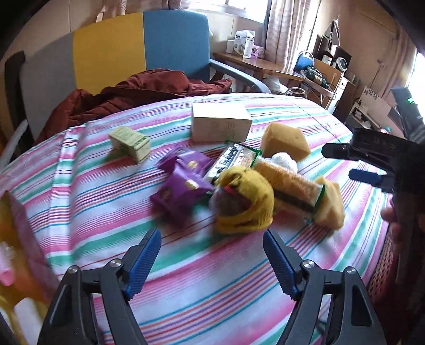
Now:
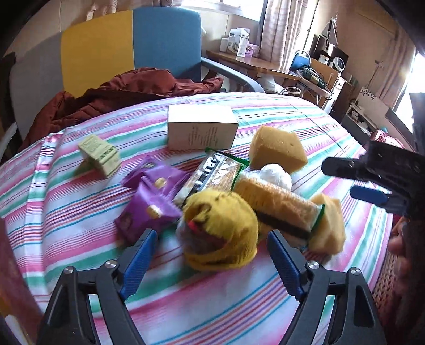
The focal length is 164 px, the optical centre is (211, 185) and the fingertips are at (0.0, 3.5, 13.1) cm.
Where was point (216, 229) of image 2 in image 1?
[246, 192]
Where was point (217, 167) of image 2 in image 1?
[237, 155]
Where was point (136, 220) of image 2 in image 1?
[176, 193]
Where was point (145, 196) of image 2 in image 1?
[181, 173]
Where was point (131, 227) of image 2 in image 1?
[171, 199]
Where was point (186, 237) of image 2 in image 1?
[221, 201]
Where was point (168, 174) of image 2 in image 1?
[198, 159]
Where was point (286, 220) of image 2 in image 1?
[294, 195]
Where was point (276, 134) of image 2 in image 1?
[284, 129]
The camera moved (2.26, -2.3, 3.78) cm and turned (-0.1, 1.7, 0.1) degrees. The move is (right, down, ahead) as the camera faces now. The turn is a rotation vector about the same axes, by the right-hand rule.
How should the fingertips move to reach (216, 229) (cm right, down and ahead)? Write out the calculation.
Same point in image 1: (246, 192)
Lens distortion: small
Without the rotation = (246, 192) rotated by (0.1, -1.7, -0.1) degrees = (241, 192)
Disparity in y = 192 - 229 = -37 px
Pixels from centre = 192 - 185 = 7 px
Depth = (focal length * move down - pixels from centre * move ahead) / disparity = (164 * (-2.3) - 7 * 3.78) / (-37) = (-377.2 - 26.46) / (-37) = -403.66 / (-37) = 10.9 cm
Right of the camera = (x - centre x) * depth / focal length = (216 - 211) * 10.9 / 164 = 0.3 cm
Down from the camera = (y - centre y) * depth / focal length = (229 - 185) * 10.9 / 164 = 2.9 cm
Offset = (right, down, depth) - fingertips = (0.3, 2.9, 10.9) - (0.0, 3.5, 13.1) = (0.3, -0.6, -2.2) cm
Would the fingertips close on that exact spot? maybe
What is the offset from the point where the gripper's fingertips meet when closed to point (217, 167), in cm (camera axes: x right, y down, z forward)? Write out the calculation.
Same point in image 1: (237, 155)
Lens distortion: small
Without the rotation = (237, 155) rotated by (0.1, -1.7, -0.1) degrees = (232, 155)
Disparity in x = 232 - 217 = 15 px
Pixels from centre = 232 - 211 = 21 px
Depth = (focal length * move right - pixels from centre * move ahead) / disparity = (164 * 2.26 - 21 * 3.78) / 15 = (370.64 - 79.38) / 15 = 291.26 / 15 = 19.4 cm
Right of the camera = (x - centre x) * depth / focal length = (217 - 211) * 19.4 / 164 = 0.7 cm
Down from the camera = (y - centre y) * depth / focal length = (167 - 185) * 19.4 / 164 = -2.1 cm
Offset = (right, down, depth) - fingertips = (0.7, -2.1, 19.4) - (0.0, 3.5, 13.1) = (0.7, -5.6, 6.3) cm
Would the fingertips close on that exact spot? no
